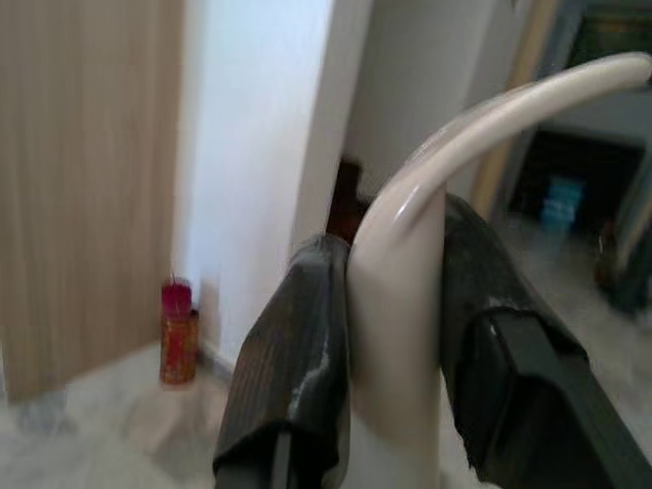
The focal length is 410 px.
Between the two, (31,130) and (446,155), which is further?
(31,130)

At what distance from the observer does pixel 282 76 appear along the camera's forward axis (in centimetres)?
89.3

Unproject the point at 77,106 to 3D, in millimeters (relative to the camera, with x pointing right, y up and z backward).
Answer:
(-541, 283, -899)

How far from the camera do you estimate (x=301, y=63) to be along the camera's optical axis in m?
0.865

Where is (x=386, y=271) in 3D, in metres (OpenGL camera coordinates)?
(0.010, -0.006, -0.071)

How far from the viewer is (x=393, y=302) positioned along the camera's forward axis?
73 millimetres

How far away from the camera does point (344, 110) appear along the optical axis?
0.947 metres

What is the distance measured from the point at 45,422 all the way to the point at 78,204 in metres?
0.529

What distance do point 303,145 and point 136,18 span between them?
0.483 meters

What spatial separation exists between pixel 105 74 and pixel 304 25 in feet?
1.500

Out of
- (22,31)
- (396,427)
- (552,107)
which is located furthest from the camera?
(22,31)

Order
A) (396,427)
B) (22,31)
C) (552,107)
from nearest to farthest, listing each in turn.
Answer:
(552,107)
(396,427)
(22,31)

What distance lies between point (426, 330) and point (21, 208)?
104.4 centimetres

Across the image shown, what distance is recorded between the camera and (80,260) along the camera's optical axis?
101.7 centimetres

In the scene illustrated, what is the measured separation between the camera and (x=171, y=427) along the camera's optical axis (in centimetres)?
103.5

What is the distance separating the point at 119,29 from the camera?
3.007ft

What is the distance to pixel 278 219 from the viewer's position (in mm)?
971

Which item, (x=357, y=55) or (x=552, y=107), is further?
(x=357, y=55)

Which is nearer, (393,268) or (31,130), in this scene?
(393,268)

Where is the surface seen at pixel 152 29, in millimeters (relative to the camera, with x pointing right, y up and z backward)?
(-409, 487, -969)

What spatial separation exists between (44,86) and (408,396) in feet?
3.367

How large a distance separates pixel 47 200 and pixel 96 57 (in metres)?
0.330

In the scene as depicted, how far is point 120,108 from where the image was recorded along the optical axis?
96.6 centimetres
